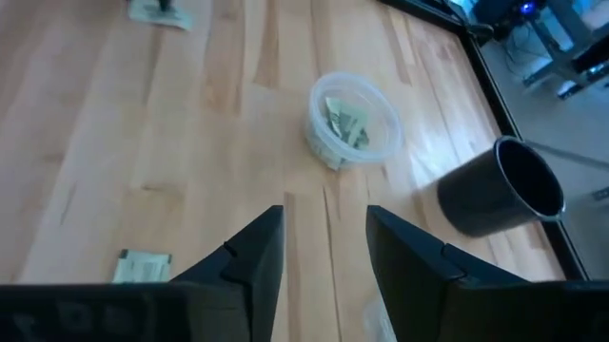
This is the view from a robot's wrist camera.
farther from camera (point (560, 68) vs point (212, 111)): point (560, 68)
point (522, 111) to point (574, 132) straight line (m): 0.69
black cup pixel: (500, 186)
